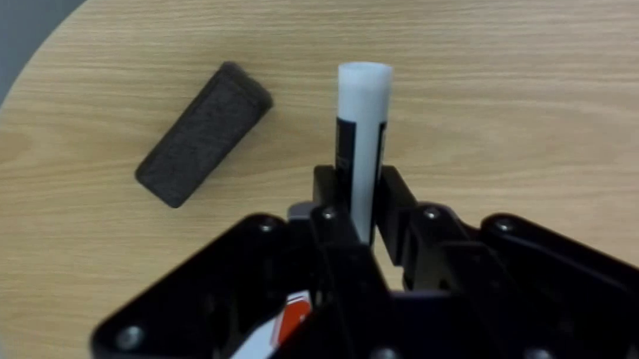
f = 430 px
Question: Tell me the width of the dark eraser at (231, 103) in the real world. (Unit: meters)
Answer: 0.047 meters

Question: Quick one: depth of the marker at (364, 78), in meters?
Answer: 0.146 meters

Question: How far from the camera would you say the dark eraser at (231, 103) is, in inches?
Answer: 13.0 inches

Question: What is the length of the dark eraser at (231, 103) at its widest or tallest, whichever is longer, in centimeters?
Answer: 12.9 centimeters

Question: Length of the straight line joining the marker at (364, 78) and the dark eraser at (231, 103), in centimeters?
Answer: 19.6 centimeters

